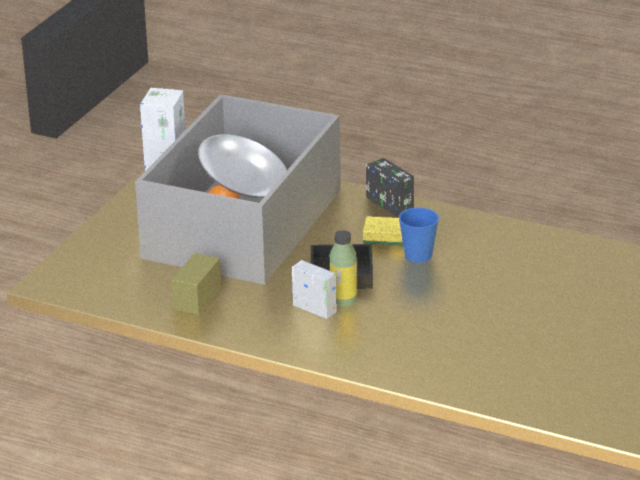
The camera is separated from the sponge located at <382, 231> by 395 cm.
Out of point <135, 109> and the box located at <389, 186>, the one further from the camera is point <135, 109>.
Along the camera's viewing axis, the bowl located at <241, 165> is 402 cm out.
